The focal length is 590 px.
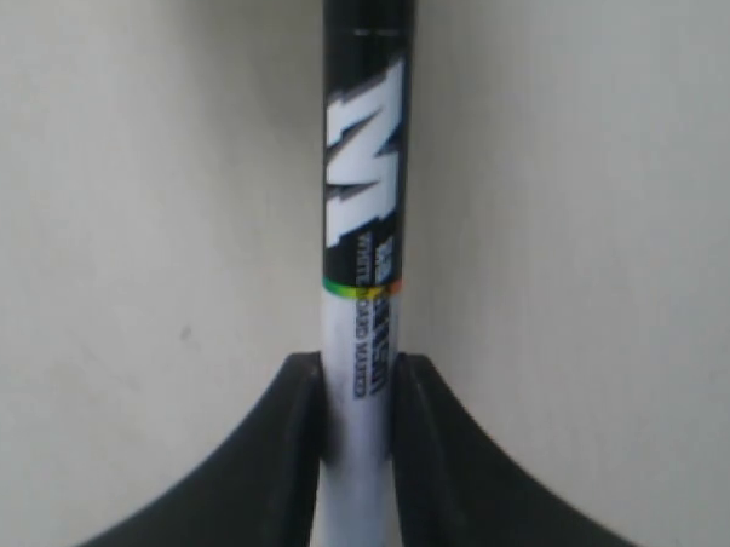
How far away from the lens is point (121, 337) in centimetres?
14.3

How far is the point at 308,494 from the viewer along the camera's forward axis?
9.4 centimetres

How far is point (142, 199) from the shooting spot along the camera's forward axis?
13.2 cm

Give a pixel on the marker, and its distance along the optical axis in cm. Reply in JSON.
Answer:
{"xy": [362, 255], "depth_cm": 9.0}

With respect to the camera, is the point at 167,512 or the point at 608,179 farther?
the point at 608,179

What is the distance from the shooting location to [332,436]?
0.105m

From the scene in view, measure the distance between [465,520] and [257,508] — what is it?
2.3 cm

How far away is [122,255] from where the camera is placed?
13.7 cm

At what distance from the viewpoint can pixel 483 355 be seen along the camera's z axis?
0.142 metres

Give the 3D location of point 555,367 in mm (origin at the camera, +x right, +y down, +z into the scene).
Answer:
(45, 22, 143)

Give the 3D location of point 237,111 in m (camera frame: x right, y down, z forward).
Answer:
(-0.027, -0.035, 0.125)

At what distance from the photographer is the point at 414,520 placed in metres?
0.092

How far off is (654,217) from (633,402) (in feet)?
0.148

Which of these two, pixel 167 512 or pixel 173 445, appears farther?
pixel 173 445

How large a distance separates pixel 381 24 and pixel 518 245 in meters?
0.069

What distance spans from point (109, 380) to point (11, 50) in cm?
7.8

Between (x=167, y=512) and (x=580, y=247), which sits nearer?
(x=167, y=512)

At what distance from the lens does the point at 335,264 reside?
9.3cm
